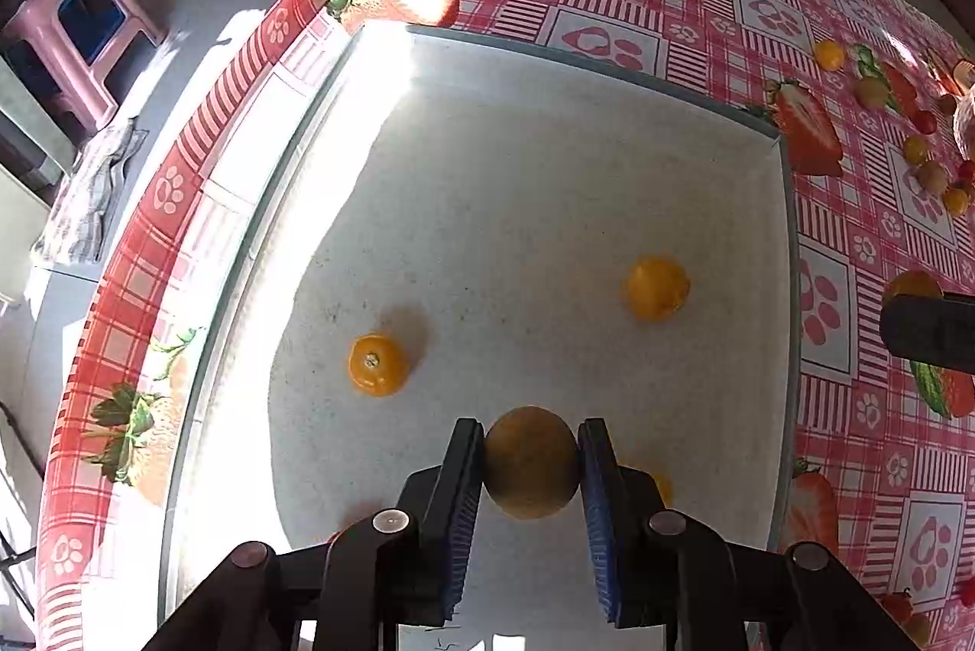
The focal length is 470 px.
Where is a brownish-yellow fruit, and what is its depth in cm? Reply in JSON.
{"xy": [531, 463], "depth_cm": 10.7}
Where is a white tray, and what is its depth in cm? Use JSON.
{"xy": [405, 42], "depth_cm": 18.8}
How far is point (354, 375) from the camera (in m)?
0.150
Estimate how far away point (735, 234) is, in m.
0.206
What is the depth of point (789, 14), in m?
0.288
